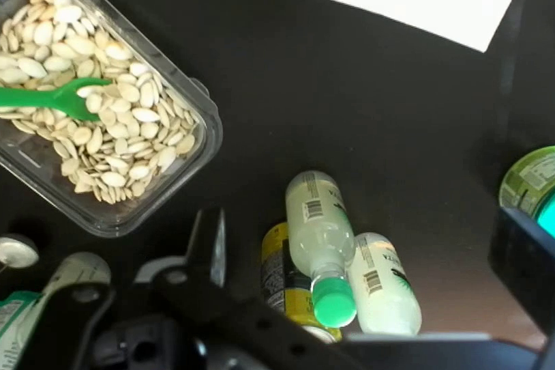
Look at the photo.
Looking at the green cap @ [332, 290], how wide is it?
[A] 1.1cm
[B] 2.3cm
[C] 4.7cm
B
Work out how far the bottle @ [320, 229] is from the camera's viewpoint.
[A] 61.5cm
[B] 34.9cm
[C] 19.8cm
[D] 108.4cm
B
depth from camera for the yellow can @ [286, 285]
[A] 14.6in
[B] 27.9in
A
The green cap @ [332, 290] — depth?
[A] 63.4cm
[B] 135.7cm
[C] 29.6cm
C
